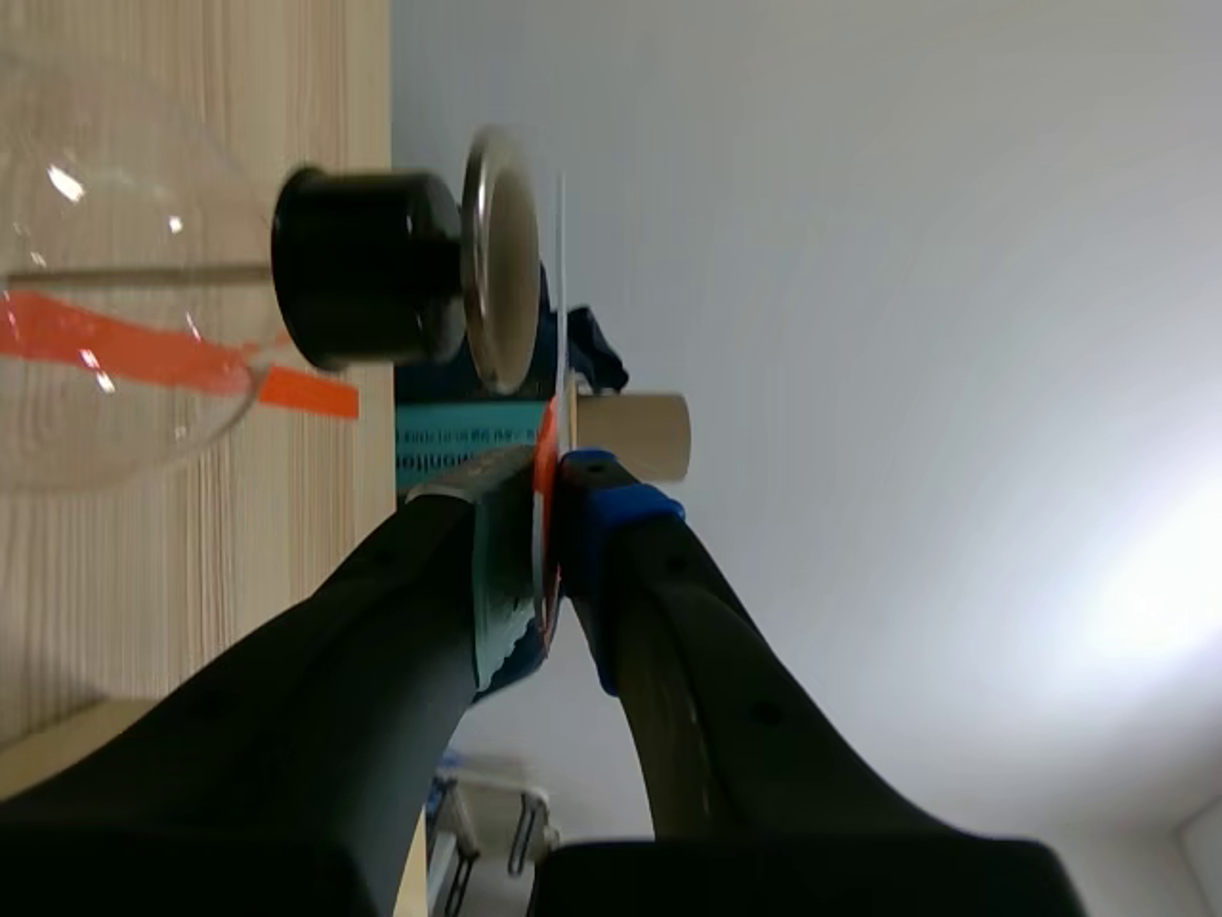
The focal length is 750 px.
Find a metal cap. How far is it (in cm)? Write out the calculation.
Location: (499, 201)
Opposite edges: (500, 130), (500, 392)
Apparent span = 392 − 130 = 262 px
Actual span ≈ 4.7 cm
Depth = focal length × actual span ÷ apparent span = 750 × 4.7 ÷ 262 = 13.5 cm
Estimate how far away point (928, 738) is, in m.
1.90
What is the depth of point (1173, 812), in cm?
215.2
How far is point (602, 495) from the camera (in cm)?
10.8
